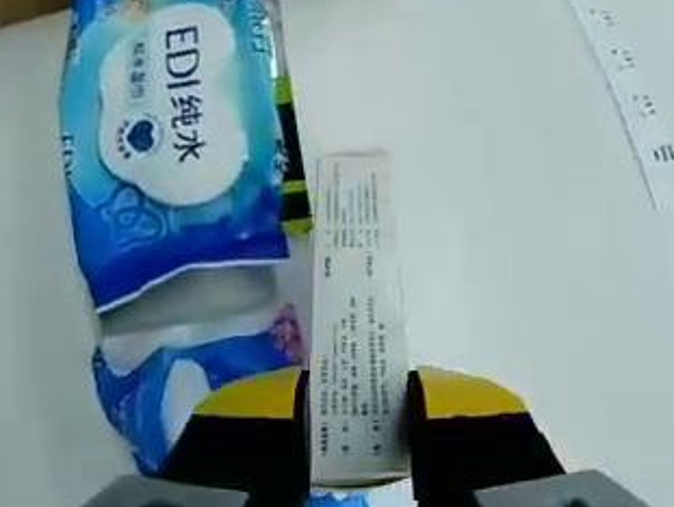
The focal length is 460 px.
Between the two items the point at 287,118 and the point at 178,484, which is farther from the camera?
the point at 287,118

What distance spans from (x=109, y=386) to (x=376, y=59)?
0.23m

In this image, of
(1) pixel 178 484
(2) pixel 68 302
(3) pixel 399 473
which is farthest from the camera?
(2) pixel 68 302

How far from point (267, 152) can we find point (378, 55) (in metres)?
0.11

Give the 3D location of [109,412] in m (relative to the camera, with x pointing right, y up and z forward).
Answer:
(-0.096, -0.071, 0.170)

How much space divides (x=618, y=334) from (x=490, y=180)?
0.13 metres

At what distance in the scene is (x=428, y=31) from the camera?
0.883ft

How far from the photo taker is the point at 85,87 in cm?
20.1

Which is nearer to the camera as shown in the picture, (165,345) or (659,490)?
(165,345)

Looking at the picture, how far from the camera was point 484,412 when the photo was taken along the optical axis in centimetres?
9.2

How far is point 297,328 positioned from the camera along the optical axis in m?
0.19

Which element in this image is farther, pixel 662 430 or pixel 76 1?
pixel 662 430

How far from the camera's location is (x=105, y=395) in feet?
0.58

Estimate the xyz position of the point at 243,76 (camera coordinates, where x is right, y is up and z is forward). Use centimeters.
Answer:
(-4.6, 8.5, 20.7)

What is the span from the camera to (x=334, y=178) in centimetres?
16.7

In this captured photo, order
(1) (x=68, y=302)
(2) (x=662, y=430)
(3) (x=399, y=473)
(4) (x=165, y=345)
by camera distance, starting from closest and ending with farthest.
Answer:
(3) (x=399, y=473) → (4) (x=165, y=345) → (1) (x=68, y=302) → (2) (x=662, y=430)

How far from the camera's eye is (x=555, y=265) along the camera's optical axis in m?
0.25

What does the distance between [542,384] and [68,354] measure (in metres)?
0.26

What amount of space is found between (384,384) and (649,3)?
43.1cm

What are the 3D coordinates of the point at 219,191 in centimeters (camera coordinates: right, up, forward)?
(-5.3, 2.7, 20.1)

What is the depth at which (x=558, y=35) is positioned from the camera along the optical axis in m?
0.28

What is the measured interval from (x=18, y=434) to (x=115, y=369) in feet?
0.32

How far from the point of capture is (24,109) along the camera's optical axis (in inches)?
9.00
